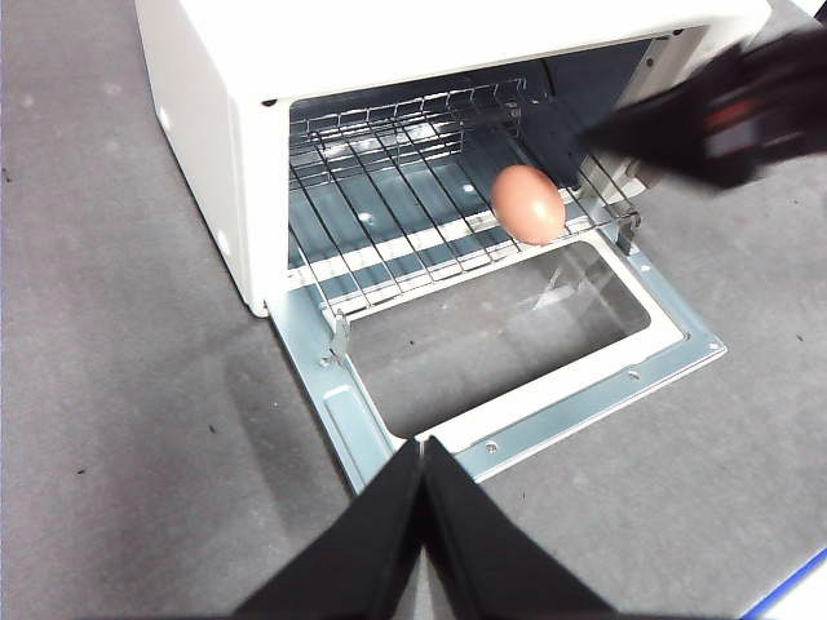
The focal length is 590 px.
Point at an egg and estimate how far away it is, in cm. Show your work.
Pixel: (526, 203)
Endpoints: (509, 167), (547, 243)
Span in the image = sqrt((547 - 509)^2 + (243 - 167)^2) = 85 px
Actual span: about 6.1 cm
Depth = focal length * actual span / span in the image = 590 * 6.1 / 85 = 42.3 cm
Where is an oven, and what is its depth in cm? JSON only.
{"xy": [343, 138], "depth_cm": 50.9}
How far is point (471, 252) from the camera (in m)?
0.452
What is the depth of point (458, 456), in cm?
34.6
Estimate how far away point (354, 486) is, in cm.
32.5
